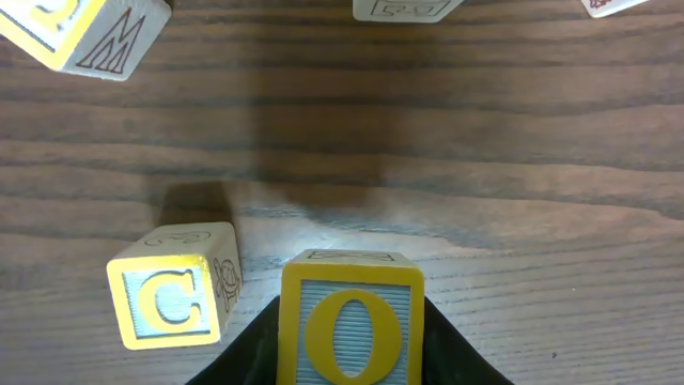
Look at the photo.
How distant is the spot at pixel (122, 298) from the spot at pixel (386, 204)? (Unit: millimeters) A rough figure will do.
Answer:
90 millimeters.
Give me the range from the camera to the spot at pixel (27, 220). (Unit: millimeters) A rough figure will do.
Answer:
124 millimeters.
Say how far the spot at pixel (37, 243) is from the spot at pixel (330, 16). (Unit: millimeters) A rough figure will do.
Answer:
133 millimeters.
Quick check: how far is the spot at pixel (27, 220) from the spot at pixel (48, 291)? (Unit: millimeters) A rough figure will do.
Answer:
28 millimeters.
